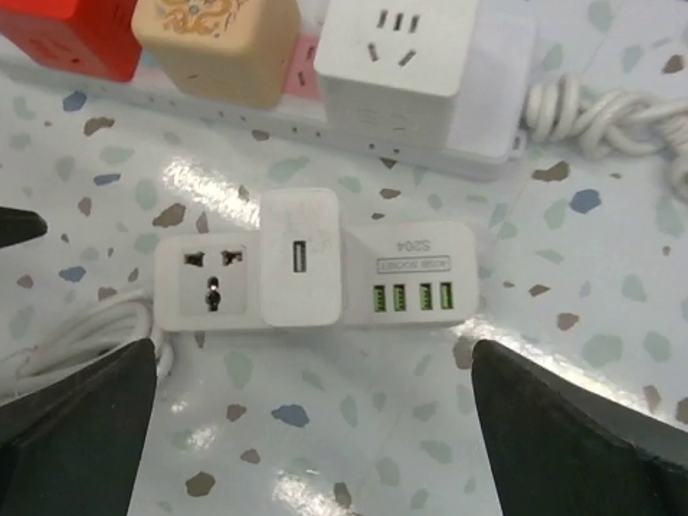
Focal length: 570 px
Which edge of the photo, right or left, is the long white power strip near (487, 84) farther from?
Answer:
left
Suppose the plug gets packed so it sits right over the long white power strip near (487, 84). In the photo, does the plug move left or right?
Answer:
right
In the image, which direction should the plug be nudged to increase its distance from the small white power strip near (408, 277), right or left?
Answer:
left
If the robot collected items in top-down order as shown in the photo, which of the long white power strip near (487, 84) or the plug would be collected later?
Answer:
the plug
